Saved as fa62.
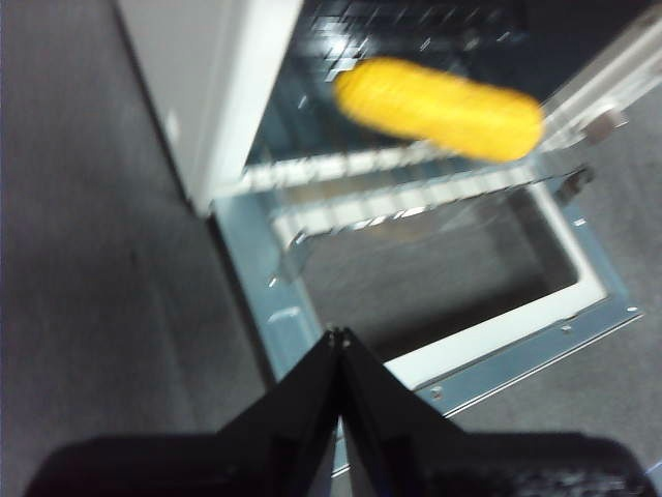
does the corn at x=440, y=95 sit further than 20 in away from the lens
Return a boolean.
False
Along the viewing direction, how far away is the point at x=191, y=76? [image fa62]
Around 8.3 in.
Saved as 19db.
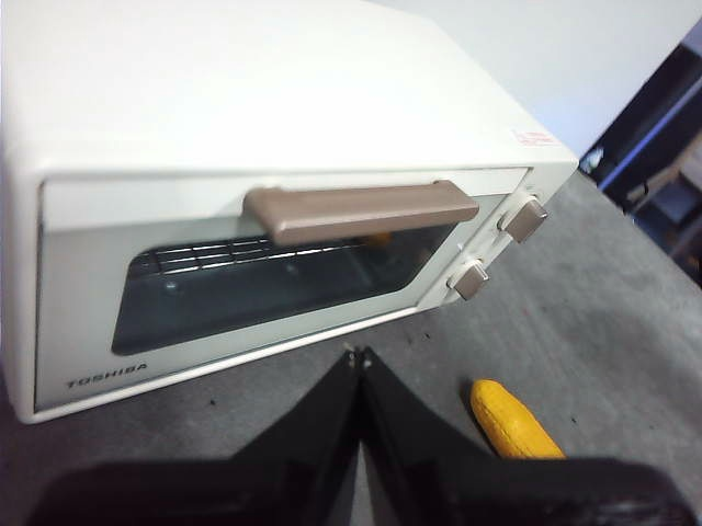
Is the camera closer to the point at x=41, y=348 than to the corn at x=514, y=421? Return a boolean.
True
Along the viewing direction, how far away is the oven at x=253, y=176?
8.3 in from the camera.
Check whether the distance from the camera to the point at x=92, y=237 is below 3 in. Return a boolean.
False
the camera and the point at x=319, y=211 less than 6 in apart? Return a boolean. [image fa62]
False
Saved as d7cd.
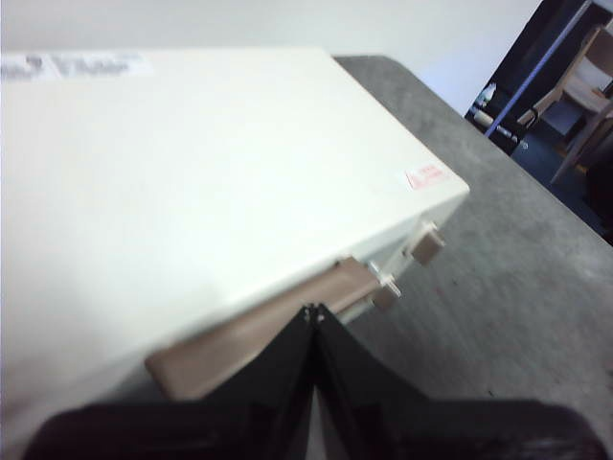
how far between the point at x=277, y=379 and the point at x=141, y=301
The distance is about 4.9 in.
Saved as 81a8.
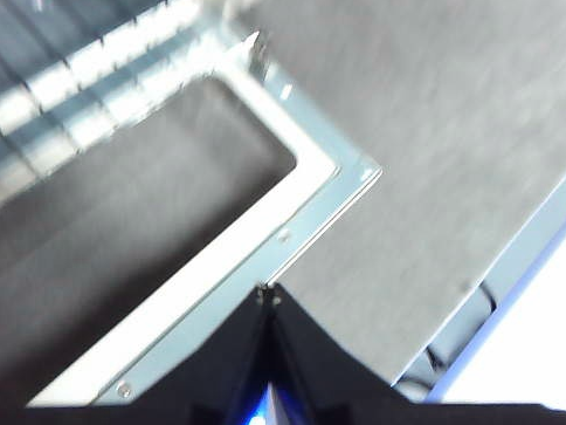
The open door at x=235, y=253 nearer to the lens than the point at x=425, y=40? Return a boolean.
True
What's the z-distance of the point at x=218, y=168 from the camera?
14.7 in or so.
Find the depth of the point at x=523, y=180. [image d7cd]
The point at x=523, y=180 sits about 33.8 in away.
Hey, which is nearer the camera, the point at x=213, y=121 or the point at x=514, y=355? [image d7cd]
The nearer one is the point at x=213, y=121.
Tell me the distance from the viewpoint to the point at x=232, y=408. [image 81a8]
Somewhere near 3.1 in.
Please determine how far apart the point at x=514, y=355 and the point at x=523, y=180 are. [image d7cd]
About 17.3 in, straight-line.
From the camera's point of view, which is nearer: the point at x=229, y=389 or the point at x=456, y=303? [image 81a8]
The point at x=229, y=389 is closest.
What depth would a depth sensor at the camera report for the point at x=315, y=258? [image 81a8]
Roughly 14.8 in.
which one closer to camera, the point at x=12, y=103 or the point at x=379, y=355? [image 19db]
I'd say the point at x=12, y=103.
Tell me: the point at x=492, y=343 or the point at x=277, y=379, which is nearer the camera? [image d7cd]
Closer: the point at x=277, y=379
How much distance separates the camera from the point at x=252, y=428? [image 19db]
It's about 13.5 in away.
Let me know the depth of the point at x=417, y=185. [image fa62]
13.8 in.
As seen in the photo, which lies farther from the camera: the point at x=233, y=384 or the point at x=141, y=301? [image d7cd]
The point at x=141, y=301 sits farther back.
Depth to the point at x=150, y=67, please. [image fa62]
Looks like 10.8 in.
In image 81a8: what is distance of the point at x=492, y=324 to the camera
Looks like 16.1 in.
